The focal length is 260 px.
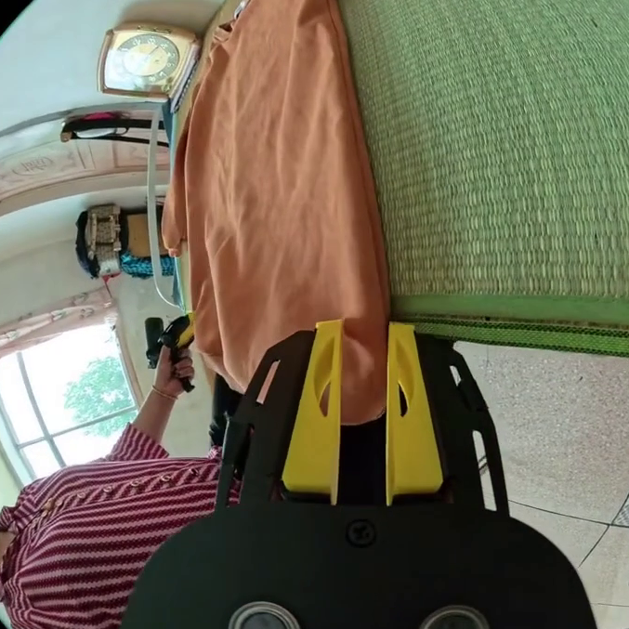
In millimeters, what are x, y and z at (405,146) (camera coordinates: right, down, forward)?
(52, -106, 137)

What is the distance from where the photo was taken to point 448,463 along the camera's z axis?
5.6 centimetres

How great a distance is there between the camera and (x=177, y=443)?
7.544ft

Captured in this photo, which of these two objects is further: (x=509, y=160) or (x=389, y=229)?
(x=389, y=229)

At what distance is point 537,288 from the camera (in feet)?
0.289

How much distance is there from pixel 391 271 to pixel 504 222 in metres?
0.073

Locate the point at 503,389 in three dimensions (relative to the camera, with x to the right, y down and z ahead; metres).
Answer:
(0.435, 0.171, 0.478)

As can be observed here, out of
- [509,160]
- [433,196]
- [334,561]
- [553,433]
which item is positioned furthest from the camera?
[553,433]

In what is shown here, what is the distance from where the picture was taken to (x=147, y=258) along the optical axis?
1779 mm

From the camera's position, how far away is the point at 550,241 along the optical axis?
0.081 meters

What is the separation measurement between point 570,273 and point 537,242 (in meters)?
0.021

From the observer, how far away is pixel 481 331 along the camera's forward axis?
11.4cm

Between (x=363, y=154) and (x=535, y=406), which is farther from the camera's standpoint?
(x=535, y=406)

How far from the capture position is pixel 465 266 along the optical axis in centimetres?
11.7

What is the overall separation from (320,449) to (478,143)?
15.5cm

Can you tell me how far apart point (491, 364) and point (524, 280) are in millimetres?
528

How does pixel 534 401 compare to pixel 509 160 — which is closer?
pixel 509 160

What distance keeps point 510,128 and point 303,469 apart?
0.553 feet

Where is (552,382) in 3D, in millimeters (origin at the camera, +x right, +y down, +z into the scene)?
(498, 136, 381)

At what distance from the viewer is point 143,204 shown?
5.547 ft

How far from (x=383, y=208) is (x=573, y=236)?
0.365 feet

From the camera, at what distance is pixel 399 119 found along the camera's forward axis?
0.446ft

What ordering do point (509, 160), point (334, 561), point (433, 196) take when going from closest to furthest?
point (334, 561) → point (509, 160) → point (433, 196)
